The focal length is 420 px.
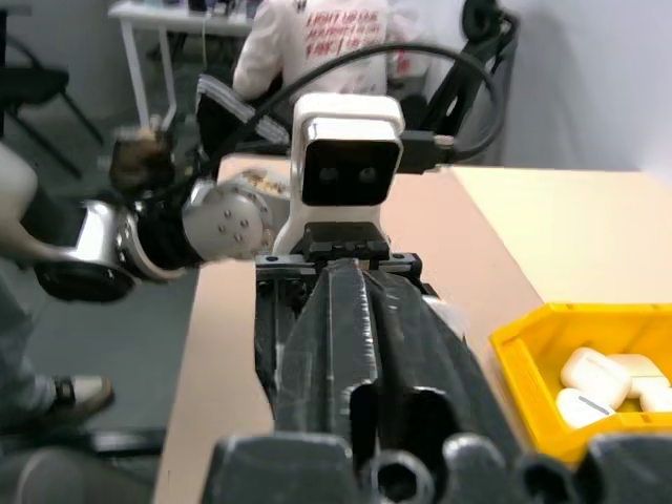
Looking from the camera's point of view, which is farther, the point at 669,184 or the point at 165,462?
the point at 669,184

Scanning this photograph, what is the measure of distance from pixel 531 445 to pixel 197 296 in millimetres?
338

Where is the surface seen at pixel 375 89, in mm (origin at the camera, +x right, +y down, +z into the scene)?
(140, -500, 1272)

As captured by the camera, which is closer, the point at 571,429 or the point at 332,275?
the point at 332,275

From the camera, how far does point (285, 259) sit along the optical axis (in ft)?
0.597

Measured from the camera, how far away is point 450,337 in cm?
6.9

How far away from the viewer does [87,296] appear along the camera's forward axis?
308mm

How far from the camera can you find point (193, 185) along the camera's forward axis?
0.273 metres

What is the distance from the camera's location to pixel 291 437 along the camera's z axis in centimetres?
4.8

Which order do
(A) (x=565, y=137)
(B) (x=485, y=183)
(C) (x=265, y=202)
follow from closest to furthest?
(C) (x=265, y=202)
(B) (x=485, y=183)
(A) (x=565, y=137)

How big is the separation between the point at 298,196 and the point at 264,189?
0.083 metres

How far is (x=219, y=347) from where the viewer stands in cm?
39.2

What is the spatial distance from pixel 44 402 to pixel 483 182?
106.3 cm

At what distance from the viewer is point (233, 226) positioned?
277 millimetres

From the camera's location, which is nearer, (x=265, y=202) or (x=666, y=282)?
(x=265, y=202)

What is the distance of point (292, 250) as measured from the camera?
0.220m

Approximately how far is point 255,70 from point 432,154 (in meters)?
1.112

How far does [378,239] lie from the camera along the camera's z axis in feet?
0.617

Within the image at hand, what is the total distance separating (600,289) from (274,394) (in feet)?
1.664

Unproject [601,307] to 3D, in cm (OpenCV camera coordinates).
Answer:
(23.6, 4.8, 35.6)

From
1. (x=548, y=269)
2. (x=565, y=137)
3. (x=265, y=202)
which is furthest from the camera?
(x=565, y=137)

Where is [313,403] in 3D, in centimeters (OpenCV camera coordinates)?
(-0.2, 2.3, 6.2)
